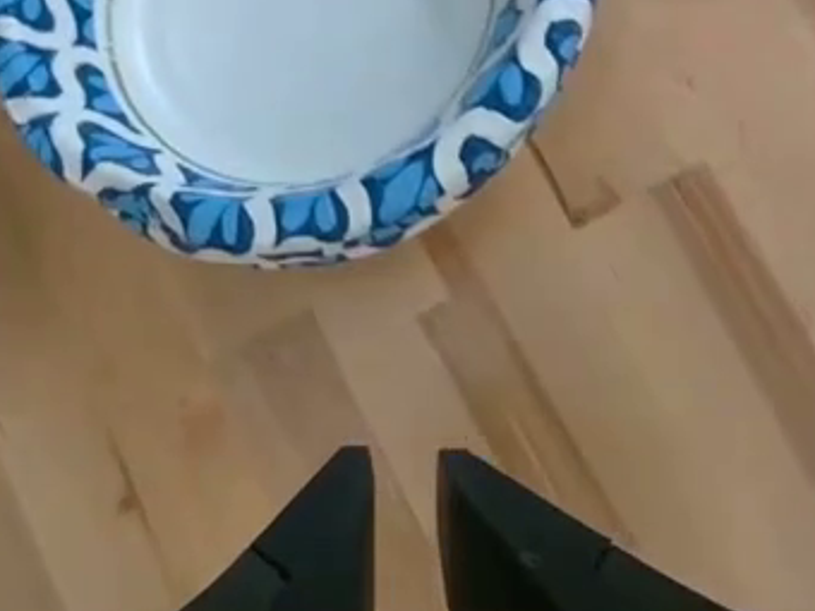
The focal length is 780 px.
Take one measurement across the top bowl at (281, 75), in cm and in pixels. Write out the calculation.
Actual span ≈ 15.8 cm
Opposite edges: (1, 92), (554, 92)
Span in pixels = 554 - 1 = 553 px
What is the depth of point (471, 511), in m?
0.088
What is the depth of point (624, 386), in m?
0.242
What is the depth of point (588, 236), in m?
0.246
